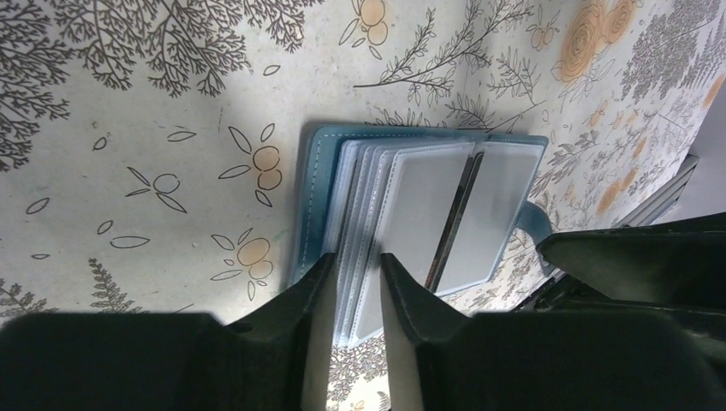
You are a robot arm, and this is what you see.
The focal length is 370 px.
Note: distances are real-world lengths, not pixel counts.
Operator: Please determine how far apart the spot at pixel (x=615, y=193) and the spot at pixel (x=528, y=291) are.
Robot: distance from the spot at pixel (x=615, y=193) to the spot at pixel (x=528, y=291) is roughly 14 centimetres
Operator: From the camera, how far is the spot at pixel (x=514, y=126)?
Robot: From the lens, the spot at pixel (x=514, y=126) is about 21 centimetres away.
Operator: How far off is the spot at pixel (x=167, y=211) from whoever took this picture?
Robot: The spot at pixel (x=167, y=211) is at a depth of 11 centimetres.
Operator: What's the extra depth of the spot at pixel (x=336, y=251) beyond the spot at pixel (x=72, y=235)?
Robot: Relative to the spot at pixel (x=72, y=235), the spot at pixel (x=336, y=251) is further back by 5 centimetres.
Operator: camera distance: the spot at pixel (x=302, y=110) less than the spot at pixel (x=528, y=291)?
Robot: Yes.
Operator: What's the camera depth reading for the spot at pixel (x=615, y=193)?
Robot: The camera sees the spot at pixel (x=615, y=193) at a depth of 38 centimetres.
